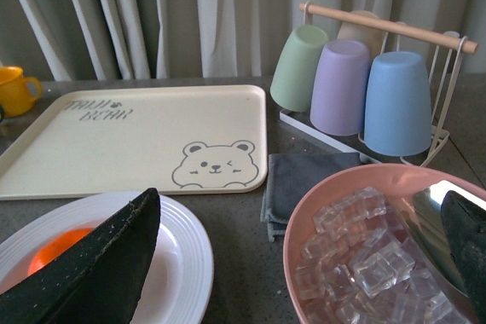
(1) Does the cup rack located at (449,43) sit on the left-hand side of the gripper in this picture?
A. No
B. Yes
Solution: A
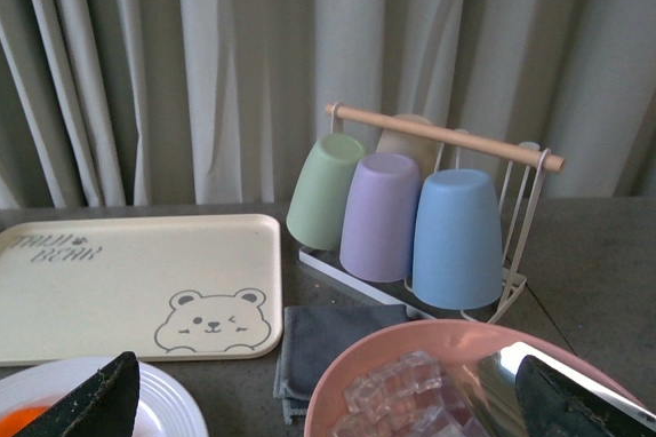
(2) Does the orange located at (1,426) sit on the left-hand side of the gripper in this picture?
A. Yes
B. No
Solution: A
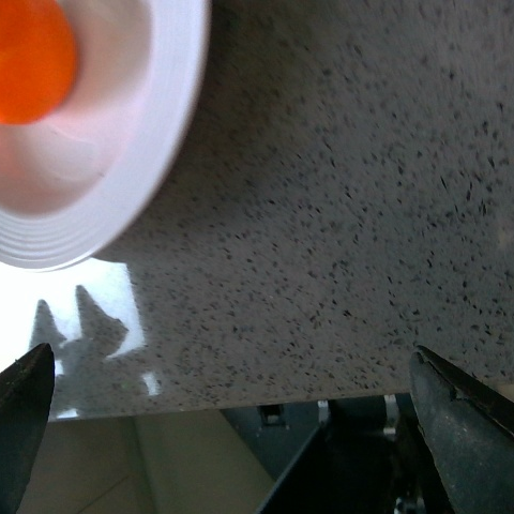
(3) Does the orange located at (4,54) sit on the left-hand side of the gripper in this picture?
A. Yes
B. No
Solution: A
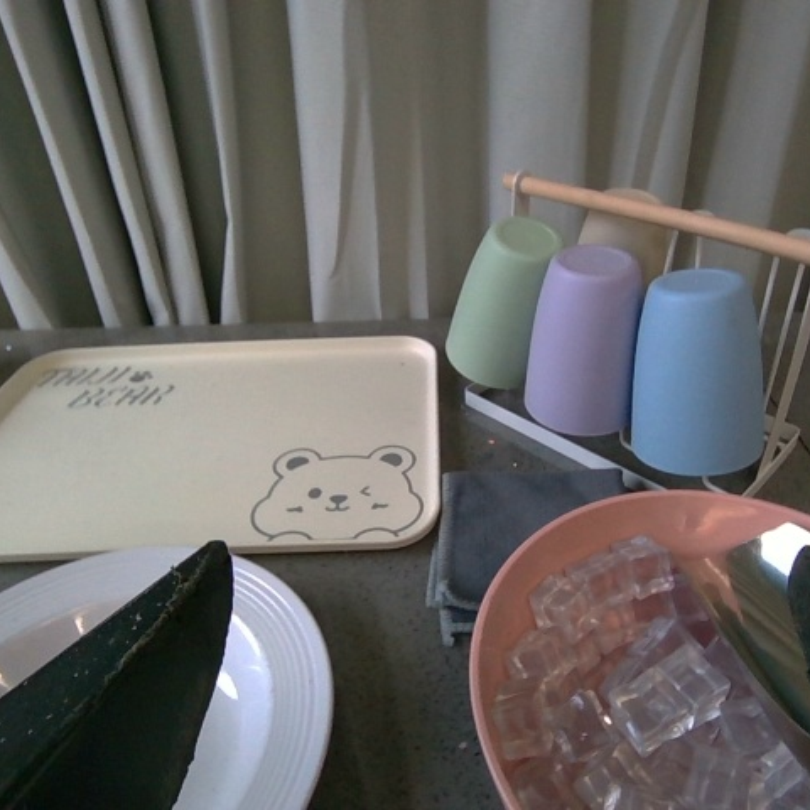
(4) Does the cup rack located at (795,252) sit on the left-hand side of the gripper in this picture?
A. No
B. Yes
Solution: A
